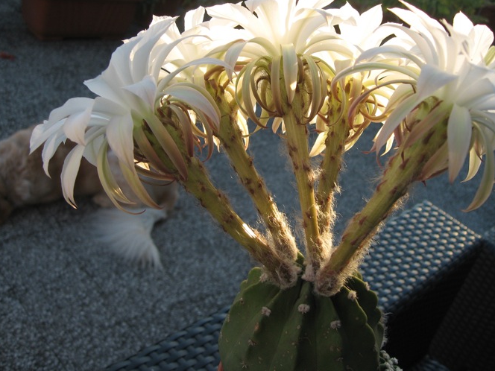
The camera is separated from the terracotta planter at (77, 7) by 3.57 m.
